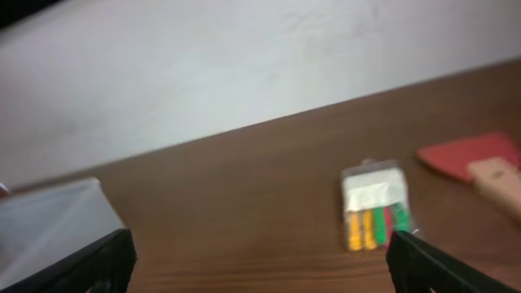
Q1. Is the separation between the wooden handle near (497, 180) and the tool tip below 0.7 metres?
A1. yes

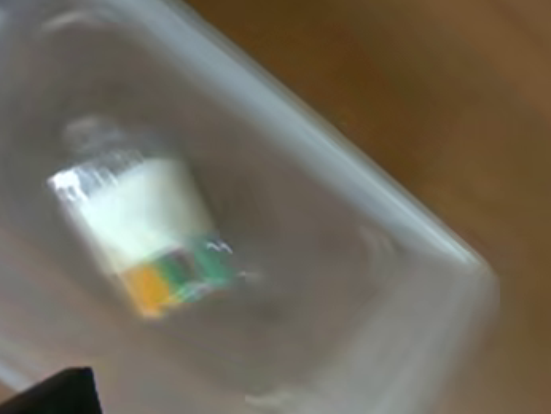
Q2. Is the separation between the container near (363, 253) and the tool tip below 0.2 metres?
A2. no

